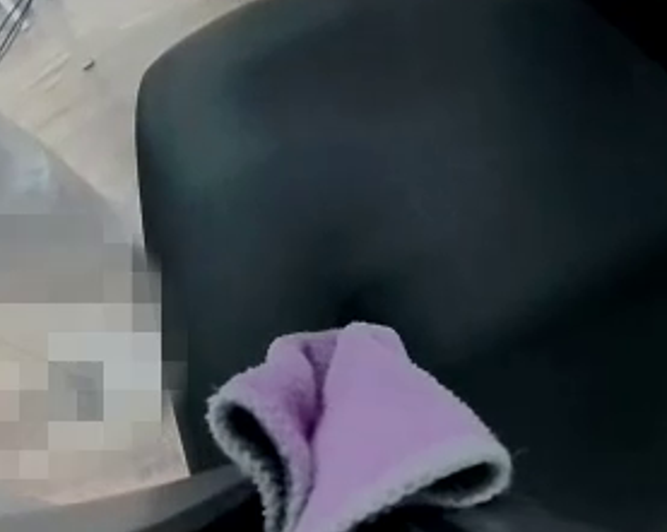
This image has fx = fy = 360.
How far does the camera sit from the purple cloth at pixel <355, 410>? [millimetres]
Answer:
approximately 88 millimetres
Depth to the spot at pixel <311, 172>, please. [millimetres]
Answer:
approximately 221 millimetres
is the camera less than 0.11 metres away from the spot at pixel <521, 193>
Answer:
no
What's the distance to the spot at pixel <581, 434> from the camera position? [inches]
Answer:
approximately 5.9 inches
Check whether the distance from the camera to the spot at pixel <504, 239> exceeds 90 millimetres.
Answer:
yes
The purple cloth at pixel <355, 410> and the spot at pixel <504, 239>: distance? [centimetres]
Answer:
approximately 14.1 centimetres
